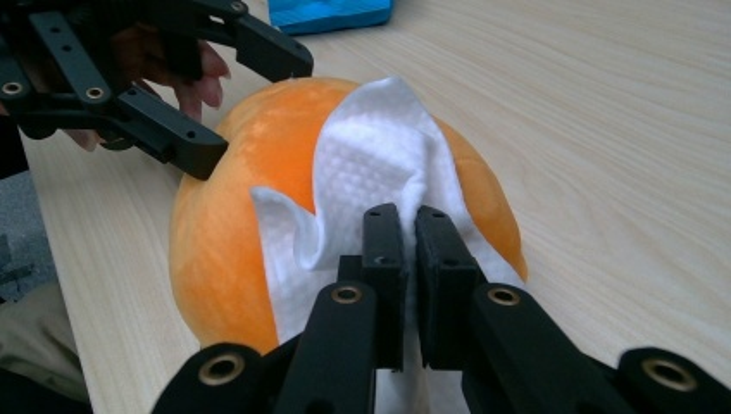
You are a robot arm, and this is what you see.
Q1. What's the z-distance of the ball at (x=223, y=225) from the camera? Answer in a sentence.
A1. The depth is 11.8 cm.

Q2. Out of pixel (x=557, y=97) and the white wipe at (x=371, y=163), which one is the farther away? Answer in a sentence.
A2. Pixel (x=557, y=97) is further.

Q3. What's the depth of pixel (x=302, y=295) in this frame? Tell me briefly.
A3. Roughly 9.4 cm.

Q4. Which is farther out, pixel (x=631, y=292) or pixel (x=143, y=62)? Answer in a sentence.
A4. I think pixel (x=143, y=62).

